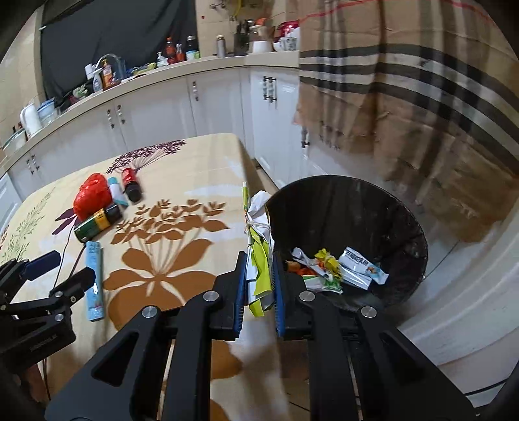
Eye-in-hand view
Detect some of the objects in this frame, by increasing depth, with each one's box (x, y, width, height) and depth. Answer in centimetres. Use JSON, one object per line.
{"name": "dark green bottle", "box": [74, 203, 48, 40], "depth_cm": 18.3}
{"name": "red black bottle", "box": [122, 168, 20, 35], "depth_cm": 21.8}
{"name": "white blue wrapper", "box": [338, 247, 51, 38], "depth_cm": 33.6}
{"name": "black trash bin", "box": [267, 176, 161, 134], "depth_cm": 37.6}
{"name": "silver thermos bottle", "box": [216, 35, 10, 23], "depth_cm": 111.6}

